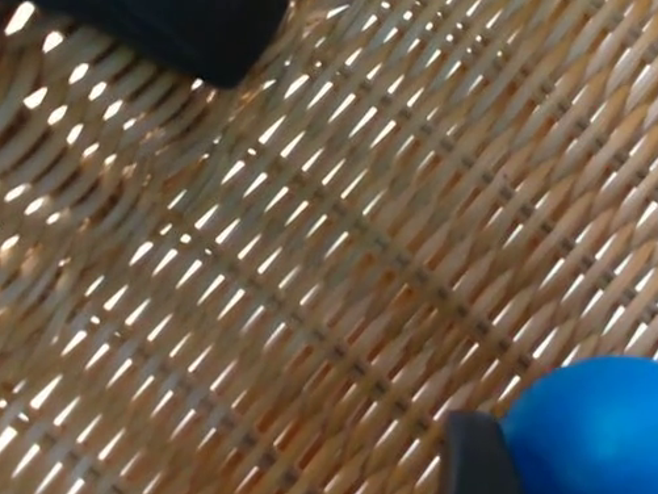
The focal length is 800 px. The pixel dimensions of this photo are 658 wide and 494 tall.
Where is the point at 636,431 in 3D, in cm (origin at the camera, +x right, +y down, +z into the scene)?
(4.0, 2.4, 10.3)

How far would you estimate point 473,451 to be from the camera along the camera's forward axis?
101mm

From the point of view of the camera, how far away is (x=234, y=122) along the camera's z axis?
166 millimetres

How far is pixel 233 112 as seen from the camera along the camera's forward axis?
0.545ft

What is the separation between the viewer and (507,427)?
117mm

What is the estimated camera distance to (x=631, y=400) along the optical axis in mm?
107

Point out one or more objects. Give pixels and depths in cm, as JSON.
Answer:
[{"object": "blue ball", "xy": [637, 455], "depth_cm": 10.2}]

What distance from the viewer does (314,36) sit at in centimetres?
16.7

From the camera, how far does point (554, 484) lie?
0.106 meters

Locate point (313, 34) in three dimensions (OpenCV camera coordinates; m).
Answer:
(-0.003, -0.044, 0.167)

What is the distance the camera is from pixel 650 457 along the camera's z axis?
101 millimetres
